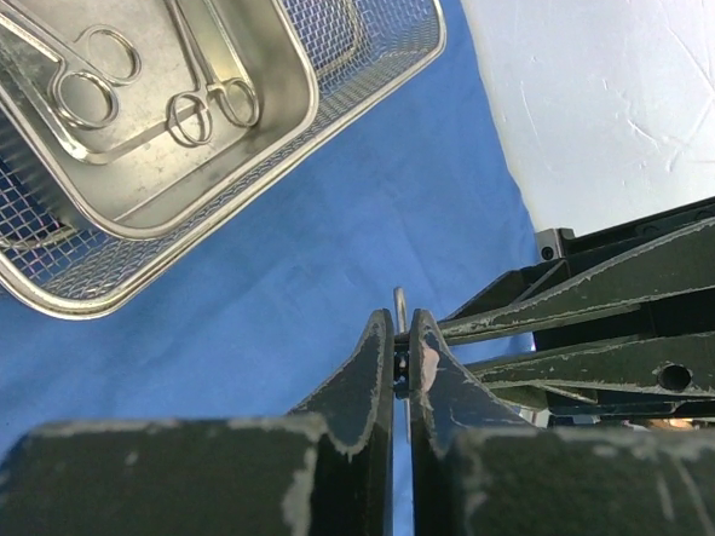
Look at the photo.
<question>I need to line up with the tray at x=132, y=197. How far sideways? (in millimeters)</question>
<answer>left: 133 mm</answer>
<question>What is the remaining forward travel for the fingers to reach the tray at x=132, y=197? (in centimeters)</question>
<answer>10.3 cm</answer>
